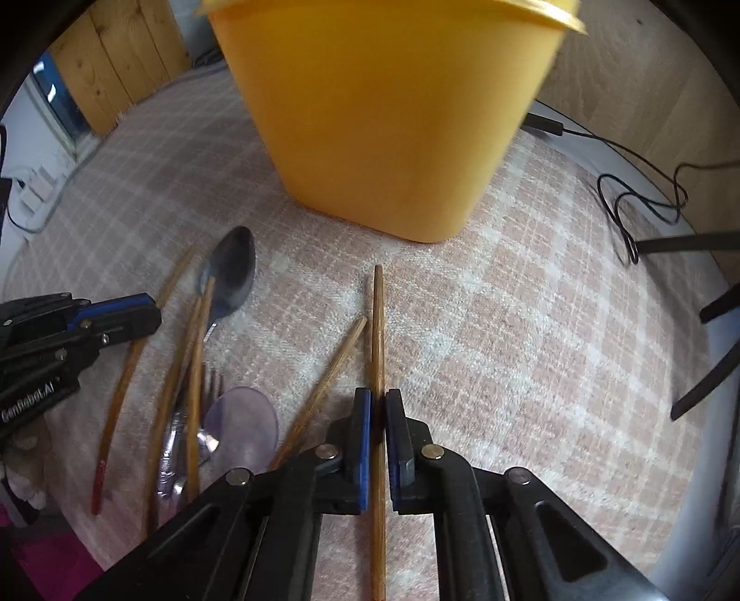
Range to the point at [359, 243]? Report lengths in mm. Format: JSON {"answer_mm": 156}
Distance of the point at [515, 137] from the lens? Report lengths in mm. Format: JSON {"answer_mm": 196}
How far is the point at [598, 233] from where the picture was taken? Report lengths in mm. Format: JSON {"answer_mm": 164}
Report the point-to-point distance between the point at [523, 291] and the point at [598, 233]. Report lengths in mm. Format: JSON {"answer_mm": 107}
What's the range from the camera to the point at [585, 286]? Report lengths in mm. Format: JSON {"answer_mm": 149}
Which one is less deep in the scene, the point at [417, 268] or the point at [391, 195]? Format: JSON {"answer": "point at [391, 195]"}
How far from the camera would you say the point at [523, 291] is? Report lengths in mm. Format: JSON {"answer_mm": 147}
